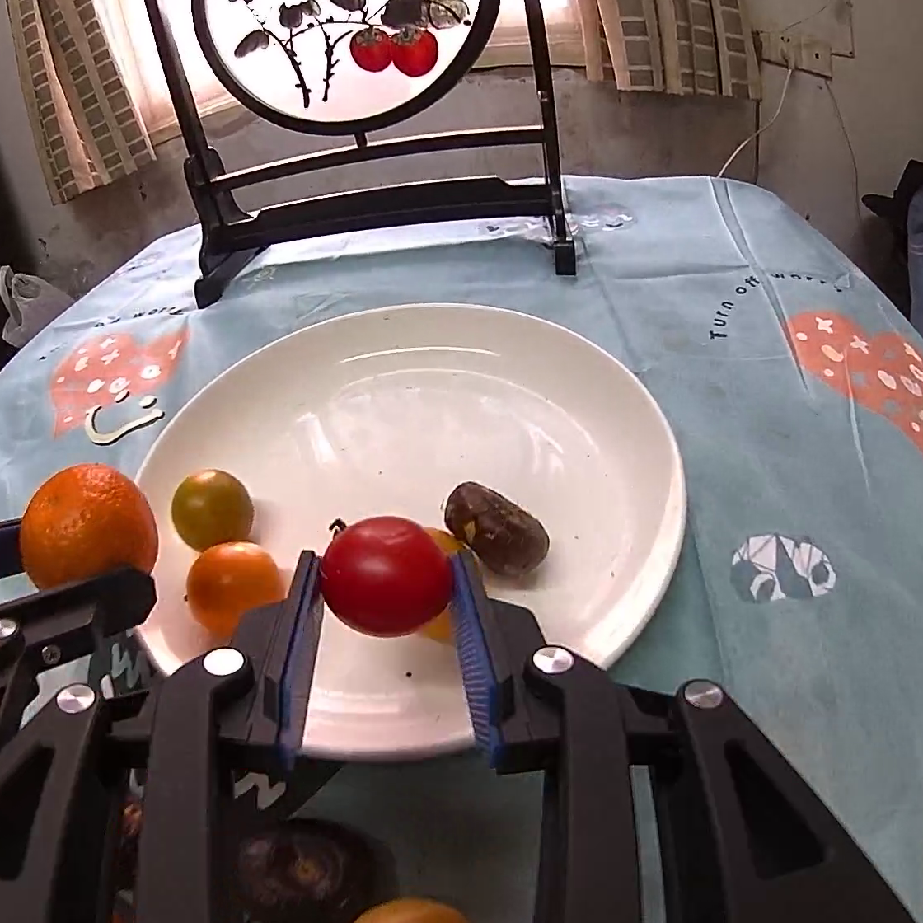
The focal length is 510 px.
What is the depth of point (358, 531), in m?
0.116
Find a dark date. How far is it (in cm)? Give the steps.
Location: (496, 528)
Opposite edges: (449, 494), (538, 566)
Span in the image = sqrt((538 - 449)^2 + (566 - 494)^2) = 114 px
True span ≈ 4.2 cm
Depth = focal length * true span / span in the image = 510 * 4.2 / 114 = 18.8 cm
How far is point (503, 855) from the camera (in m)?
0.119
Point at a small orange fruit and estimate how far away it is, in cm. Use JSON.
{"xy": [234, 586], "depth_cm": 17.6}
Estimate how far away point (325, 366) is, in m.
0.308
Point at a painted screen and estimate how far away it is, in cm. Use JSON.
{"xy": [352, 7], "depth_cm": 31.5}
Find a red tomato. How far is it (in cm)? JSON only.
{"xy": [386, 576], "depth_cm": 10.8}
